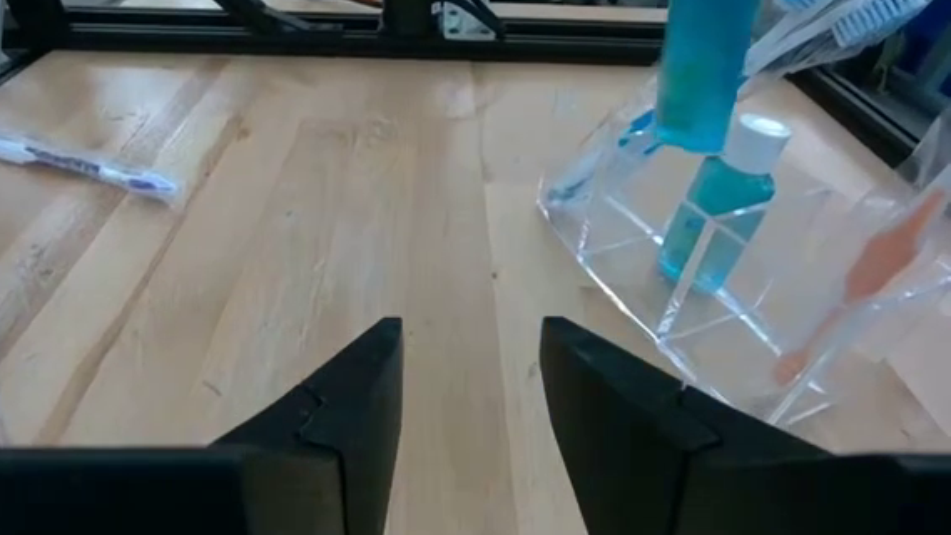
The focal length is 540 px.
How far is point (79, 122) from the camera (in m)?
0.42
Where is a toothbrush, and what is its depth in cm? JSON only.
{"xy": [5, 149], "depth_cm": 37.6}
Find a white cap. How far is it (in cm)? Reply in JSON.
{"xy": [759, 136], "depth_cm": 23.2}
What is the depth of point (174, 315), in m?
0.27
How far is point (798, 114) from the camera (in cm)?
45.3
